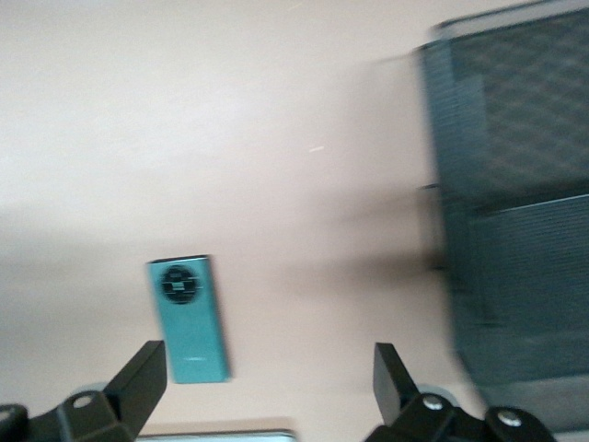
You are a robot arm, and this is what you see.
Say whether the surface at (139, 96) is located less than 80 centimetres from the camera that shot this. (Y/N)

Y

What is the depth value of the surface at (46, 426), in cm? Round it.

The camera is 10 centimetres from the surface at (46, 426).

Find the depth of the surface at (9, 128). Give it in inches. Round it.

Maybe 15 inches.

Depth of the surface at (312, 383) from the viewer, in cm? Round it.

Depth: 42 centimetres.

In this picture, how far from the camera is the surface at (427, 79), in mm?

346 millimetres, roughly.

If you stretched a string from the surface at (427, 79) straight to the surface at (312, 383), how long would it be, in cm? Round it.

I get 36 centimetres.

